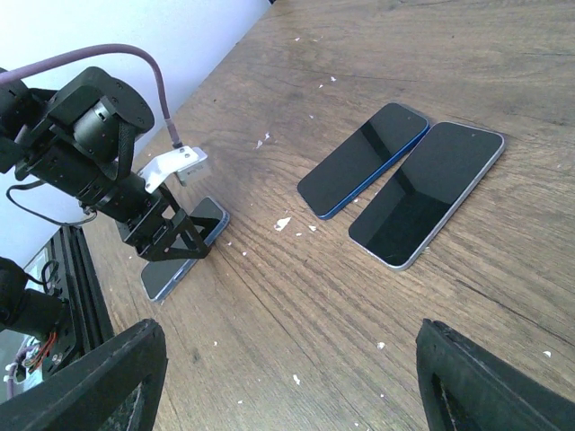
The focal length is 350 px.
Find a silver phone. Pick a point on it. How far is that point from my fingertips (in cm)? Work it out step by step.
Where the fingertips would meet: pixel (291, 342), depth ≈ 9.5 cm
Silver phone: pixel (437, 175), depth ≈ 31.0 cm
Forward = object depth - fingertip depth = 31.0 - 9.5 = 21.5 cm
Right of the fingertips ≈ 13.4 cm
Down from the fingertips ≈ -7.0 cm
Total distance = sqrt(forward^2 + right^2 + down^2) = sqrt(21.5^2 + 13.4^2 + (-7.0)^2) = 26.3 cm
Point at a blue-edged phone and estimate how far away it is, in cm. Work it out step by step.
Position in the image: (392, 132)
Opposite edges: (309, 205), (415, 112)
Span in pixels = sqrt((415 - 309)^2 + (205 - 112)^2) = 141 px
True span ≈ 14.7 cm
Depth = focal length * true span / span in pixels = 350 * 14.7 / 141 = 36.5 cm
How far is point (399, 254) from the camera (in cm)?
29.3
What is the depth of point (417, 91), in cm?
39.3
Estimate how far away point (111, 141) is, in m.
0.32
